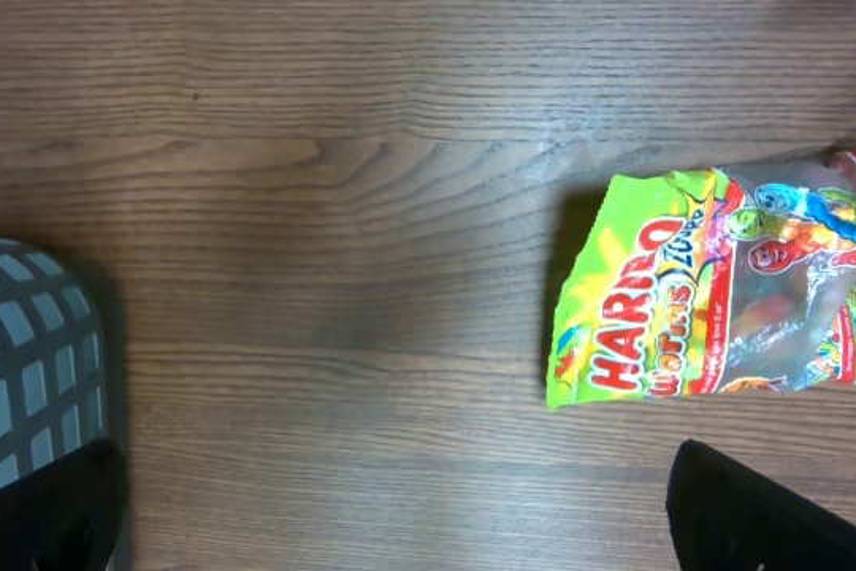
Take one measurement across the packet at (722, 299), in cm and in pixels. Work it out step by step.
True size: about 11.5 cm
Endpoints: (714, 169), (729, 391)
Size in pixels = sqrt((729 - 714)^2 + (391 - 169)^2) = 223 px
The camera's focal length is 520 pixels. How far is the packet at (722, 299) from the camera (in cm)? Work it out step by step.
Distance from the camera = focal length * true size / size in pixels = 520 * 11.5 / 223 = 26.8 cm
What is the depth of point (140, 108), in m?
0.29
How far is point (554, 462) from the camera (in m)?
0.32
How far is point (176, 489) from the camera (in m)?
0.34
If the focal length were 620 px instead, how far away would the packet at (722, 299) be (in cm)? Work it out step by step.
Distance from the camera = focal length * true size / size in pixels = 620 * 11.5 / 223 = 32.0 cm
